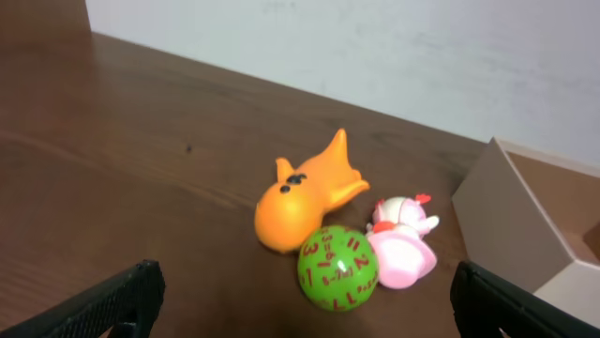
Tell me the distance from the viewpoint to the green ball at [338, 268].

0.218 m

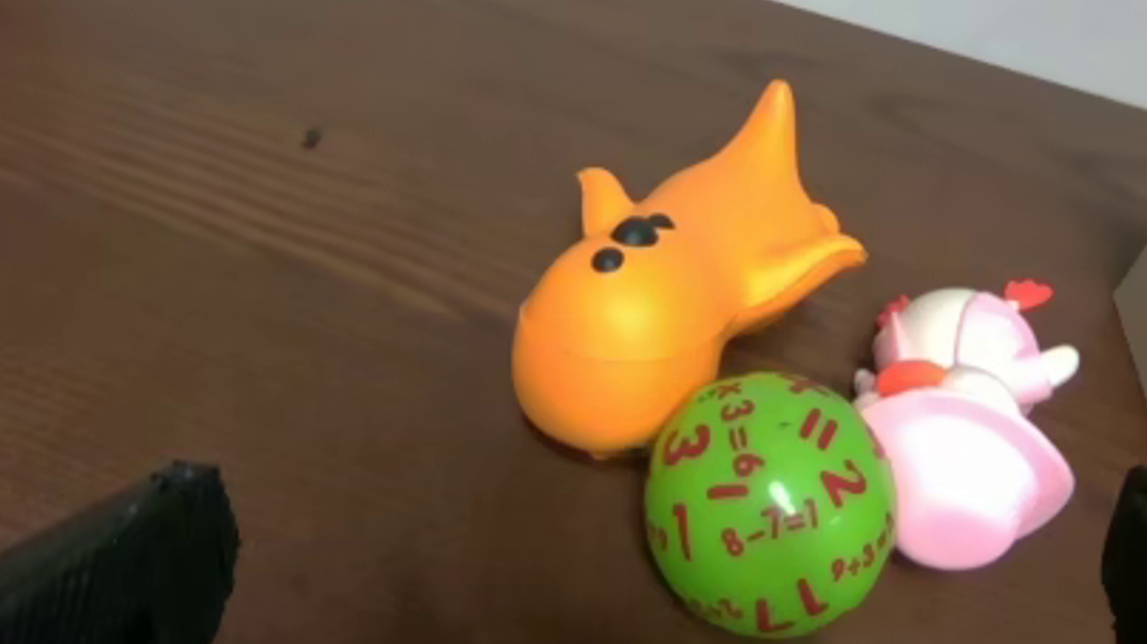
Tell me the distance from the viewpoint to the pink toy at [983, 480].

0.249 m

